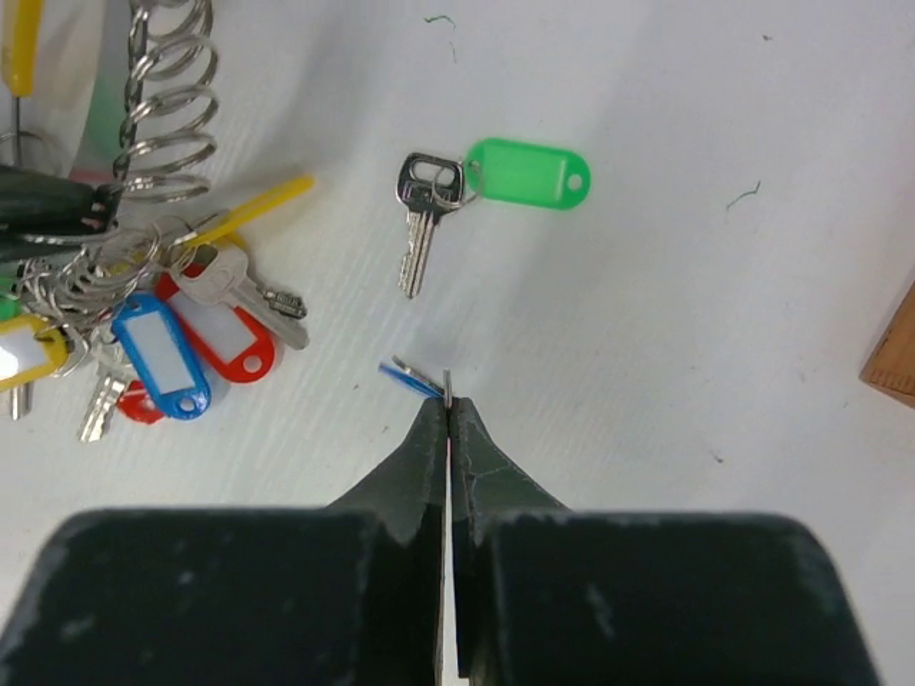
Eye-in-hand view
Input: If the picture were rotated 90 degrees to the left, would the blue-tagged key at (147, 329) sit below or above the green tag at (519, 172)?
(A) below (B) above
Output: A
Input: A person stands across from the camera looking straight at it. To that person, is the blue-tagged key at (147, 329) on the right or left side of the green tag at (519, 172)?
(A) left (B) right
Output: B
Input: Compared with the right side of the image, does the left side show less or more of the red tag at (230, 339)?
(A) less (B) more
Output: B
